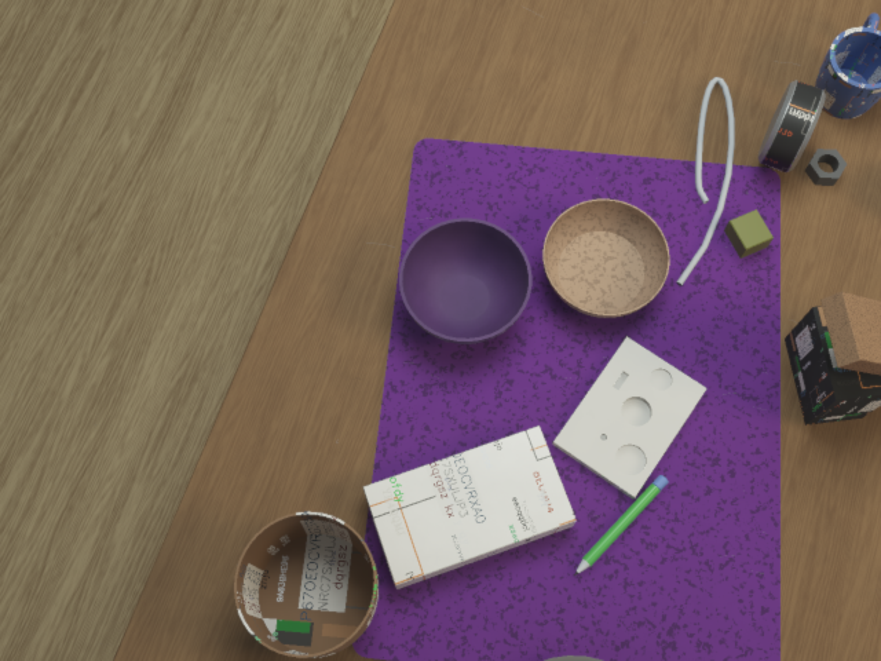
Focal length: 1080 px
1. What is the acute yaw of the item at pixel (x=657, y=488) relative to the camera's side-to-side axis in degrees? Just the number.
45
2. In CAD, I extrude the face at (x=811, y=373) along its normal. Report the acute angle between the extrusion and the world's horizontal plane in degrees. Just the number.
0
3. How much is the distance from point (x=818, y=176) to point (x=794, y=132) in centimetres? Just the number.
7.7
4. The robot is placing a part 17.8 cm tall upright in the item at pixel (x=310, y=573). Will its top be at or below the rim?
nope
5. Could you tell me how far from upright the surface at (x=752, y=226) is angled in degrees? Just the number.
90
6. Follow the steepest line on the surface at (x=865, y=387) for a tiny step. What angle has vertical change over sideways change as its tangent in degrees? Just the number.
0
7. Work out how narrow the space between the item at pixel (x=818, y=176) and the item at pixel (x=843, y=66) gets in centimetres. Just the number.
4.4
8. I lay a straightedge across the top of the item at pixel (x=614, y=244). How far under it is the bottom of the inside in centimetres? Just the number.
3.6
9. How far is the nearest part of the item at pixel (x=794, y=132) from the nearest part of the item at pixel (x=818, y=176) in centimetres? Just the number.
1.5
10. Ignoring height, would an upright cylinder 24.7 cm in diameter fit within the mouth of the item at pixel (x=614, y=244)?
nope
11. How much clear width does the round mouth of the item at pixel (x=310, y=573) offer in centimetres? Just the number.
11.2
